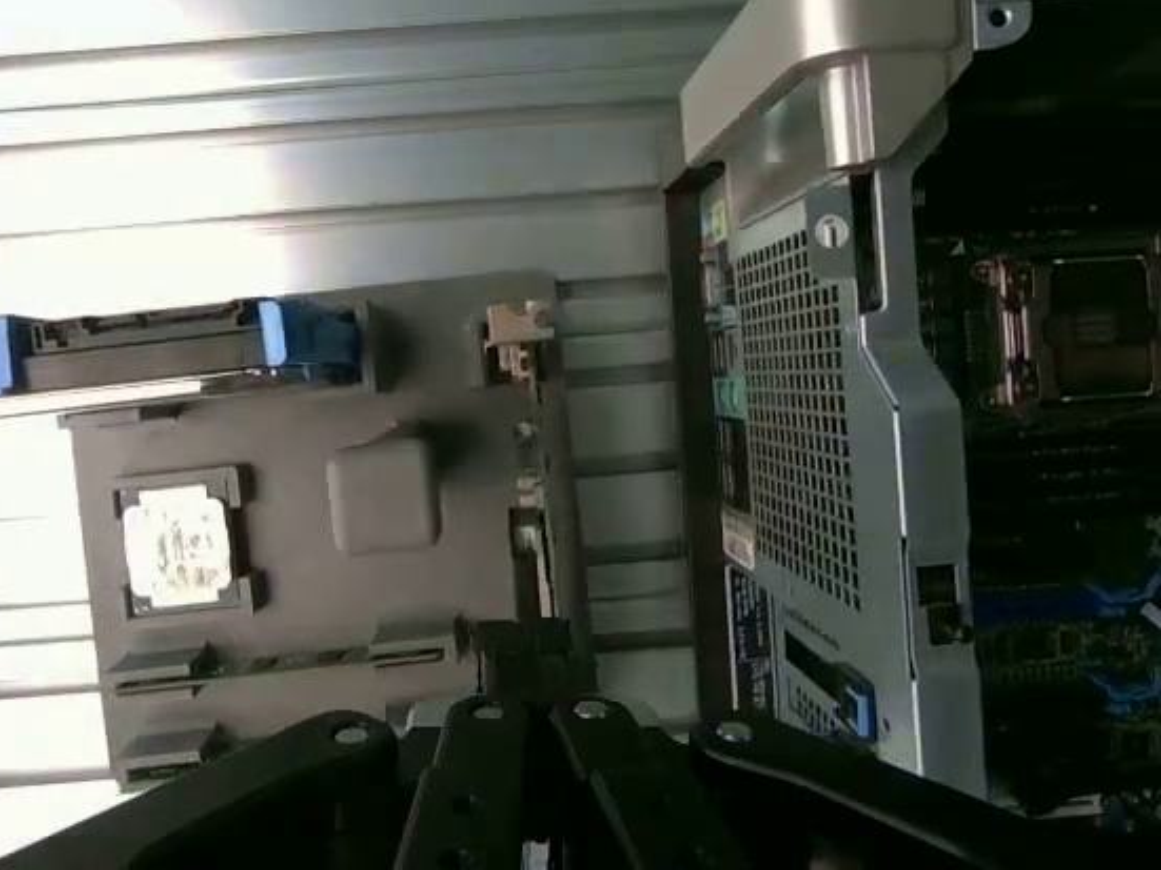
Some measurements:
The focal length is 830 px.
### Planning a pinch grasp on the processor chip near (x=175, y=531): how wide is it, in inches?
1.7 inches

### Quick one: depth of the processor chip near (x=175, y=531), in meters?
0.347 meters

